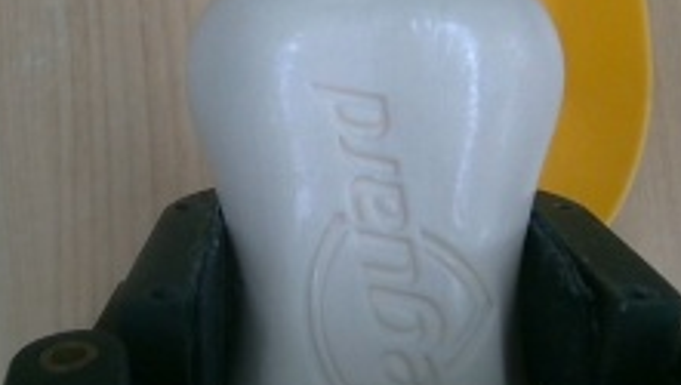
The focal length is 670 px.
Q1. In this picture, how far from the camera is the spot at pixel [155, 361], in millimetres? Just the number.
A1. 69

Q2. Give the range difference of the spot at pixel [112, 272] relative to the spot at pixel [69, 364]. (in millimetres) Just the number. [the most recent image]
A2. 117

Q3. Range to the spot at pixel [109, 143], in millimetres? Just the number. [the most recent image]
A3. 185

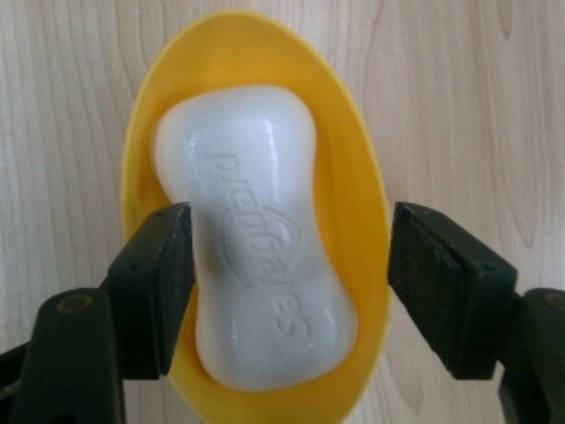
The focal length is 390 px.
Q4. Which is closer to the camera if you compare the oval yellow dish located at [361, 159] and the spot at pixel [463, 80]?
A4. oval yellow dish located at [361, 159]

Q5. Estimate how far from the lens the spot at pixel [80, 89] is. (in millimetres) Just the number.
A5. 154

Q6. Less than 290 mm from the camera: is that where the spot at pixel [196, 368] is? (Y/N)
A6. Y.

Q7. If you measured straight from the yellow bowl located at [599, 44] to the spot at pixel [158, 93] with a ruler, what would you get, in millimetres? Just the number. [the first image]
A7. 118

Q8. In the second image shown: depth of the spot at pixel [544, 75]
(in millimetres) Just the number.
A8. 188

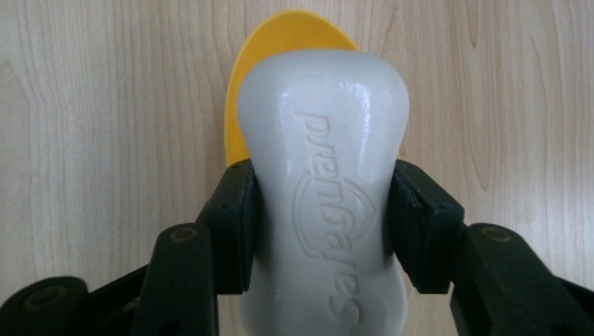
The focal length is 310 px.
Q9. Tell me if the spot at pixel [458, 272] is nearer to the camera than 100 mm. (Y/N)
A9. Y.

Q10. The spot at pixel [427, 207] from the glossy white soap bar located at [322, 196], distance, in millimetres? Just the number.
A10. 25

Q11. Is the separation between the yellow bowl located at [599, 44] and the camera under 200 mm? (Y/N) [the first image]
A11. Y.

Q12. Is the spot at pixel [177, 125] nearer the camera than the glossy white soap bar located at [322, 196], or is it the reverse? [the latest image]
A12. glossy white soap bar located at [322, 196]

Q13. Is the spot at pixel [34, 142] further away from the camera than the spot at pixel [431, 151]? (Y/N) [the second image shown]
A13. N.

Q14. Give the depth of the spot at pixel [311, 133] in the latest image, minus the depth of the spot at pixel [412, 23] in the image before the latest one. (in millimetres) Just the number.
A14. -100

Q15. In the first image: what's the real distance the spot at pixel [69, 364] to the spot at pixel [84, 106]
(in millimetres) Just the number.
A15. 134

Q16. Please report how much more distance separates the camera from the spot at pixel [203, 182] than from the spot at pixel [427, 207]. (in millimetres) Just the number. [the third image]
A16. 107

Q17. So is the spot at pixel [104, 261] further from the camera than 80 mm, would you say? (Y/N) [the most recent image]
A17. Y.

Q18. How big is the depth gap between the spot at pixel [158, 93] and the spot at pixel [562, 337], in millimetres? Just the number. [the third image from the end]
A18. 111

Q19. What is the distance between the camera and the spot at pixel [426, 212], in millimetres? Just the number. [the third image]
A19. 71

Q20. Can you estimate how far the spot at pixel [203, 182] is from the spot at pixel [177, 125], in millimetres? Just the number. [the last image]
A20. 37

